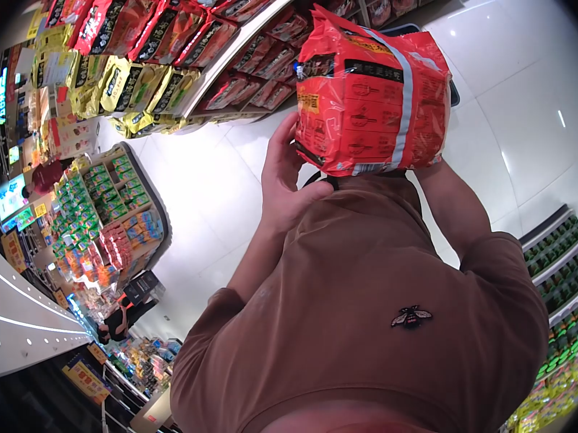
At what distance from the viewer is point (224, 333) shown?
0.729ft

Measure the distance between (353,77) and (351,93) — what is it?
0.015 metres

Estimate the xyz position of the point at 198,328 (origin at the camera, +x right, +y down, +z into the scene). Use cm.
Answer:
(-13.5, 16.5, 28.1)

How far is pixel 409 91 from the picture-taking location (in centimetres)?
17.2

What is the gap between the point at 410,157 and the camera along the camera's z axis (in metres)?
0.221

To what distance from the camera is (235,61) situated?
0.649 metres

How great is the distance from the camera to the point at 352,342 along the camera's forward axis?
0.505 ft

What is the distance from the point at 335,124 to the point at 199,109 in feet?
2.596

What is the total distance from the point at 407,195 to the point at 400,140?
265 mm

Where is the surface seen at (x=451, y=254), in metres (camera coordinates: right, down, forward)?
(0.318, 0.072, 0.344)

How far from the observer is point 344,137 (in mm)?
192

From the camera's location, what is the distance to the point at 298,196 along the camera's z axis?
0.850ft

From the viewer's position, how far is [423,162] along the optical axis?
237 mm

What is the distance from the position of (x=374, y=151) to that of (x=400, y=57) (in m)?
0.112

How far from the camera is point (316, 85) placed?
0.633 feet

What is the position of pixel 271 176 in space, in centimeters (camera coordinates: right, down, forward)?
(-2.2, -5.2, 28.0)

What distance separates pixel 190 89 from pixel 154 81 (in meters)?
0.150
